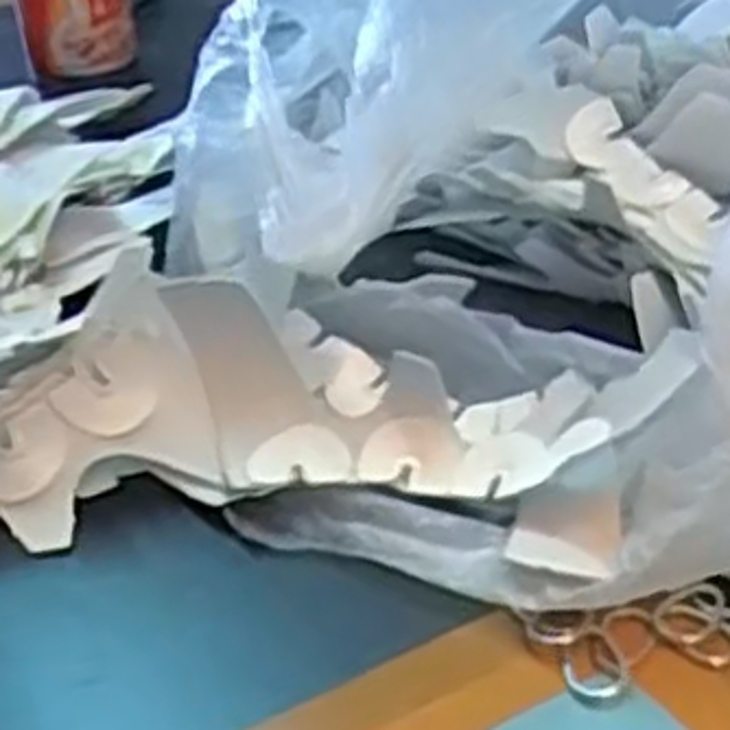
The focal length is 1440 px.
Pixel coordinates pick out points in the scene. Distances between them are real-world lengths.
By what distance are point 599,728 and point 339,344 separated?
200 millimetres

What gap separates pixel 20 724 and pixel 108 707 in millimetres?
25

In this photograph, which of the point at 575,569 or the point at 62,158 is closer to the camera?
the point at 575,569

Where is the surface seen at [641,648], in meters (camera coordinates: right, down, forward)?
(0.086, 0.089, 0.444)

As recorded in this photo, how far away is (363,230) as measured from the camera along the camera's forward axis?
511 mm

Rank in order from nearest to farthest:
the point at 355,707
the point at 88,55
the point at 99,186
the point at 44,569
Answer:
the point at 355,707 < the point at 44,569 < the point at 99,186 < the point at 88,55

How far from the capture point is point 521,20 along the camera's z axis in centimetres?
56.4

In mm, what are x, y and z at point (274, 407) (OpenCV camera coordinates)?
(-33, 16, 543)

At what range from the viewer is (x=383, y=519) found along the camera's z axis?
1.619 ft

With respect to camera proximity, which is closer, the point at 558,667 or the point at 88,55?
the point at 558,667

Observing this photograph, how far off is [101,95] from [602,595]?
40.4 centimetres

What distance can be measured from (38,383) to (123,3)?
0.40 metres

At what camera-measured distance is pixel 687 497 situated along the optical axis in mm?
426

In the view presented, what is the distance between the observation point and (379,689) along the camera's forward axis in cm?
43.6

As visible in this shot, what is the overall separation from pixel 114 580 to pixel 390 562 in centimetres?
9.2

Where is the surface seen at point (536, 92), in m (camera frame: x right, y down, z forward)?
(0.076, -0.120, 0.633)

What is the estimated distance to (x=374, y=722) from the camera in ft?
1.40

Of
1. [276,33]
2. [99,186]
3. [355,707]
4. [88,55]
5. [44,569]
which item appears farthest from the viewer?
[88,55]

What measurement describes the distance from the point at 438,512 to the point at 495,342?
73 millimetres

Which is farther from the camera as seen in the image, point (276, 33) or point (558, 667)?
point (276, 33)

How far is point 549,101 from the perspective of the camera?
0.62 meters

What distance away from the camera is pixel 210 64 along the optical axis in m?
0.63

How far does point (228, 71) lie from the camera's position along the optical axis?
61.6 cm
